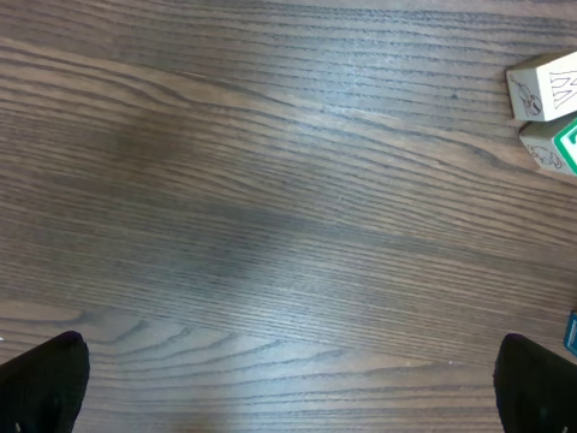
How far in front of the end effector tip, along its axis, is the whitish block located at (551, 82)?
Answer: 6 inches.
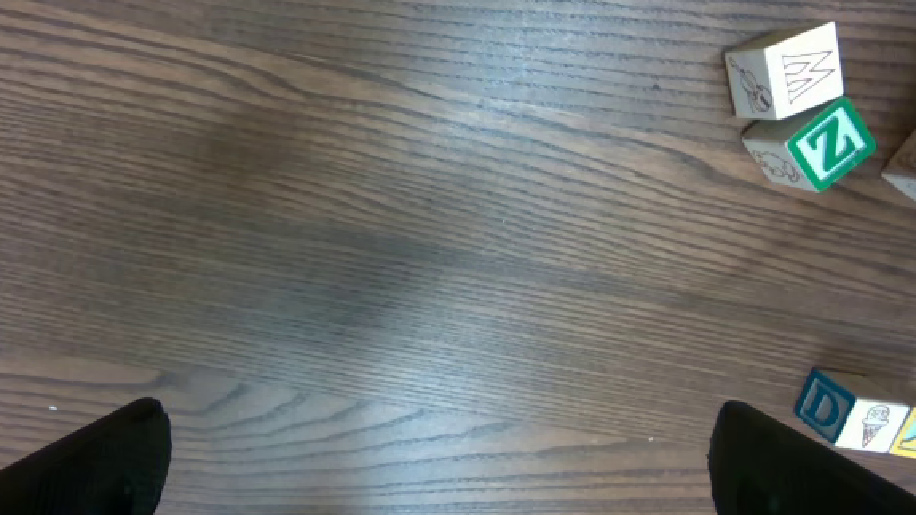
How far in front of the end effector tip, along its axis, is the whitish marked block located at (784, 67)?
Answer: 6 inches.
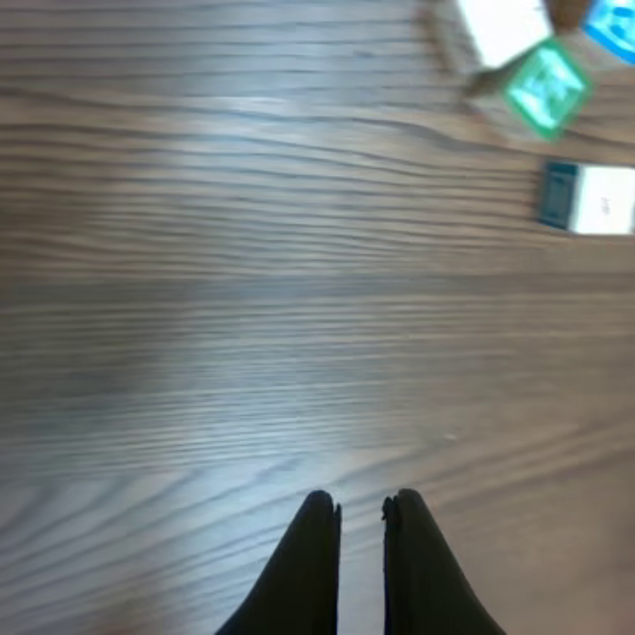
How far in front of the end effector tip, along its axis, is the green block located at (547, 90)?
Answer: 7 inches.
